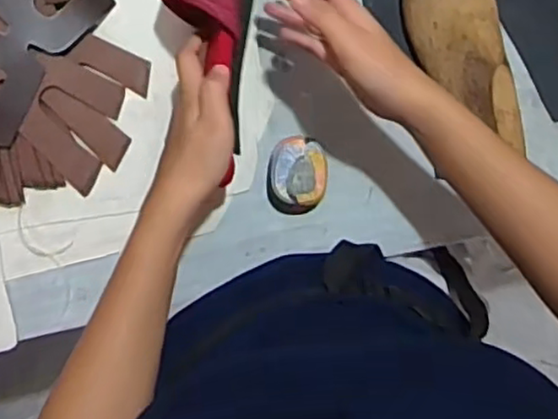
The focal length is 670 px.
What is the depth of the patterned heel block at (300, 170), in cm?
57.2
